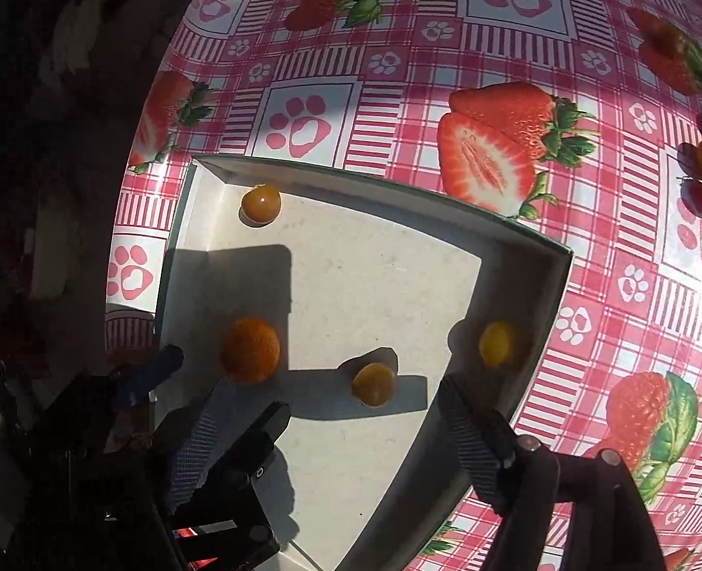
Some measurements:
Prompt: Estimate how far pixel <192, 430> lies from pixel <501, 66> in the physical scene. I need it in mm. Digits only.
Response: 216

Prompt: Can you tell me whether pixel <227, 312> or pixel <248, 338> is closer to the camera?
Response: pixel <248, 338>

Prompt: Order pixel <477, 293> and pixel <287, 77> by distance to the camera: which is closest?
Response: pixel <477, 293>

Prompt: Estimate the true distance between pixel <477, 293> and pixel <227, 312>. I need it in mm. Digits only.
Response: 156

